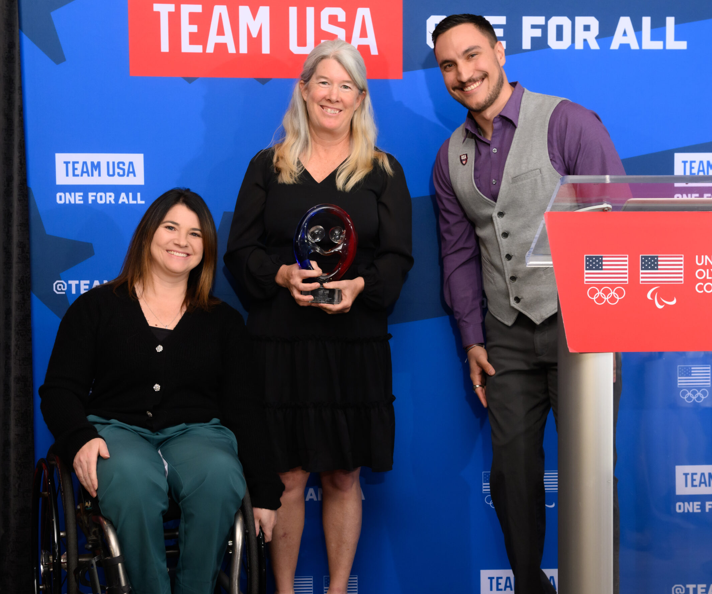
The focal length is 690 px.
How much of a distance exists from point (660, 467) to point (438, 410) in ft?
4.57

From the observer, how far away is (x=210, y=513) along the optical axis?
170cm

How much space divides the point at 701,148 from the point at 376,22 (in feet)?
4.16

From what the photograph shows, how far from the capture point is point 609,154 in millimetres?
2117

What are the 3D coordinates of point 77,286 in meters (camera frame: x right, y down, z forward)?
(-0.97, -0.04, 2.36)

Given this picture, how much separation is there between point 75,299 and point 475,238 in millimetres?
1321

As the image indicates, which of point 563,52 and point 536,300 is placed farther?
point 563,52

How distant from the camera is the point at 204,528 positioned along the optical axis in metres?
1.69

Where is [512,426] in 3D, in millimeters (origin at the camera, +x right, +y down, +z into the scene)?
(491, 408, 2174)

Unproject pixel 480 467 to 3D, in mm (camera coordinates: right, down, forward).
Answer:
(454, 620, 2508)

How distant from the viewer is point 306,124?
2.25m

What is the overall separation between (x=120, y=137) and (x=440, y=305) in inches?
50.1

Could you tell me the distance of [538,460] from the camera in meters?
2.17

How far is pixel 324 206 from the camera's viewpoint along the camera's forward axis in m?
2.03

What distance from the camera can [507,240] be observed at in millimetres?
2181

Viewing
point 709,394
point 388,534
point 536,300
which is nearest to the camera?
point 709,394

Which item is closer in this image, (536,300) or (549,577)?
(536,300)

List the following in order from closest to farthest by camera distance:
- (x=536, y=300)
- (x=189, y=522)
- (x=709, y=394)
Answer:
(x=709, y=394)
(x=189, y=522)
(x=536, y=300)

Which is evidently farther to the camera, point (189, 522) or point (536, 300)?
point (536, 300)

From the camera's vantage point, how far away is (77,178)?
2.35m

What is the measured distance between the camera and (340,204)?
2.17 meters

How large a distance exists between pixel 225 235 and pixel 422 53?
0.95 metres

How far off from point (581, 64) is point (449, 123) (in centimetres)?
52
